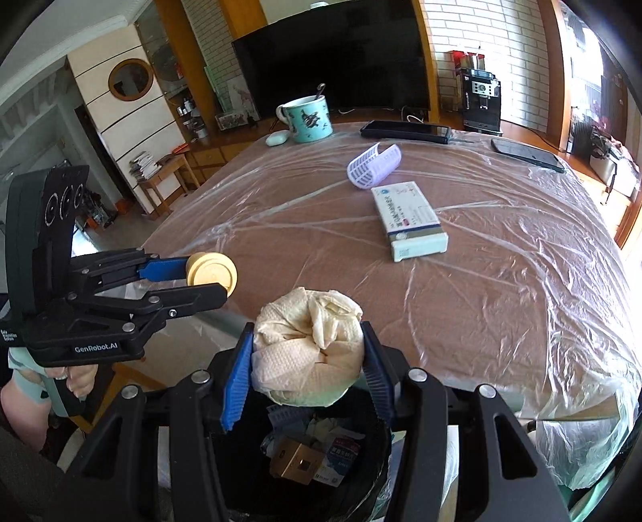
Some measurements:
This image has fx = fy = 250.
**Question:** Estimate the camera's range to point (x=344, y=230). Report lengths in inches.
**Answer:** 9.5

**Question:** How far is point (x=328, y=233) from where the picture was taken? Report lengths in inches.
**Answer:** 9.6

**Question:** Depth reading at point (x=321, y=424)? Report lengths in inches.
**Answer:** 13.1

**Question:** Is point (x=190, y=166) at a shallower depth than point (x=352, y=133)? (Y/N)
**Answer:** N

**Question:** Depth of point (x=331, y=240) from the viewer? Report lengths in inches.
**Answer:** 9.3

